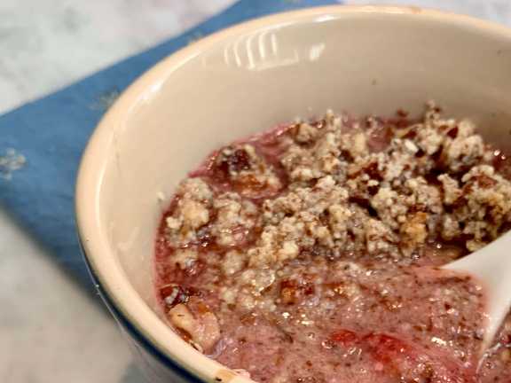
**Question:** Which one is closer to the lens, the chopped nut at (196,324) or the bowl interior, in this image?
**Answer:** the chopped nut

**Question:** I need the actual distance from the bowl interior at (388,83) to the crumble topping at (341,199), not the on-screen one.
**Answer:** about 39 millimeters

